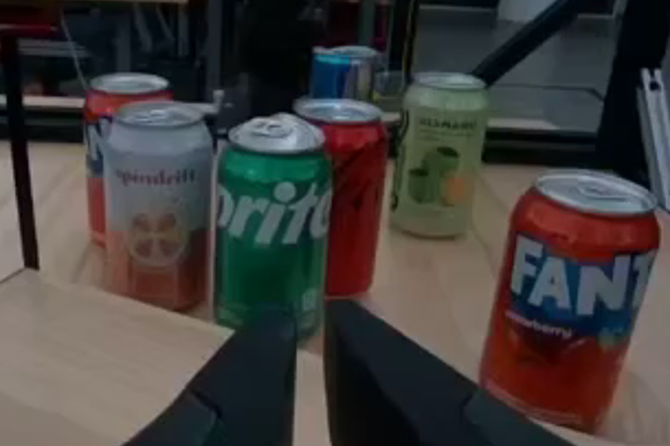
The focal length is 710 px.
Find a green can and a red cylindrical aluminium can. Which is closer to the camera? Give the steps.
Green can: pixel (275, 170), depth ≈ 37.1 cm
Red cylindrical aluminium can: pixel (583, 238), depth ≈ 32.3 cm
Comparison: 32.3 < 37.1
Closer: red cylindrical aluminium can
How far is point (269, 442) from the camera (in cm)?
6.4
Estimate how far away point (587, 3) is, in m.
0.704
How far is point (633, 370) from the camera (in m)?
0.414
